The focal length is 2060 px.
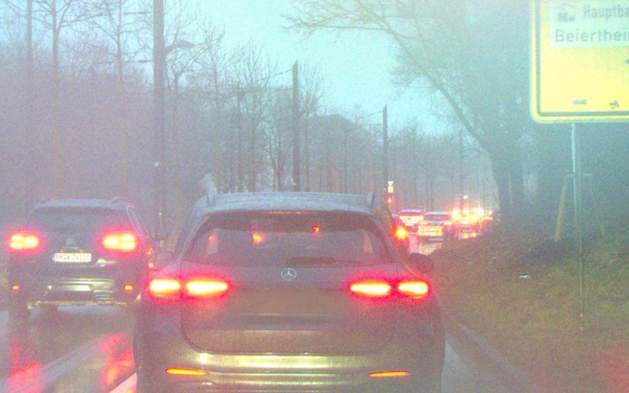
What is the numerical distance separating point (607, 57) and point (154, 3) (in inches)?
181

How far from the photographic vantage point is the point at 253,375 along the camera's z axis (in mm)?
11432

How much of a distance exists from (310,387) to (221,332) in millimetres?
583

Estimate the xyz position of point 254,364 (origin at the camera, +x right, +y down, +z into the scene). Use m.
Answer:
(-0.33, 0.93, 11.47)

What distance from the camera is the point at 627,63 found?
818 inches

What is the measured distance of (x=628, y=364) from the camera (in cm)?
1735

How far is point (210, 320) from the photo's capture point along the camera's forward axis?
11479 mm

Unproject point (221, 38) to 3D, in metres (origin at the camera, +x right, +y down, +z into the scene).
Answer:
(-0.95, -1.59, 20.97)

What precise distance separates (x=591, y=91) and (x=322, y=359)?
390 inches

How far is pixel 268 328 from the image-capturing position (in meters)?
11.5

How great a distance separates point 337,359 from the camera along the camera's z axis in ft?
37.6

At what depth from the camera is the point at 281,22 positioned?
21073 millimetres

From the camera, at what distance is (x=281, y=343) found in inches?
453

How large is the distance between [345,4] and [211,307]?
32.3 feet

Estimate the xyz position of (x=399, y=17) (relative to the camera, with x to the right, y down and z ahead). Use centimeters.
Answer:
(86, -180, 2097)

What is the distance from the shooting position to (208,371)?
451 inches

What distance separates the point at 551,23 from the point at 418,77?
56.9 inches
